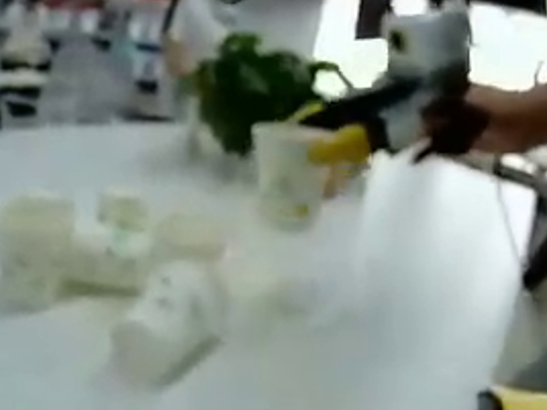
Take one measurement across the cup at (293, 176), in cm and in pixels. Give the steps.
Real size ≈ 5.7 cm
Edge pixels: (258, 176), (327, 176)
Size in the image = 327 - 258 = 69 px
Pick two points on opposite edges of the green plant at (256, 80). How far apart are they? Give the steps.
Real size ≈ 23.7 cm
Edge pixels: (202, 120), (295, 53)
Size in the image = √((295 - 202)² + (120 - 53)²) = 115 px
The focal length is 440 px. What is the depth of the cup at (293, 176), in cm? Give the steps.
Distance = focal length · real size / size in the image = 440 · 5.7 / 69 = 36.3 cm
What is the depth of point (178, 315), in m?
0.310
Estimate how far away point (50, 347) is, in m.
0.323
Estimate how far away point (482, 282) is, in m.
0.569
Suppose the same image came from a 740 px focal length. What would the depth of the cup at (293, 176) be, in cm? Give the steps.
Distance = focal length · real size / size in the image = 740 · 5.7 / 69 = 61.1 cm
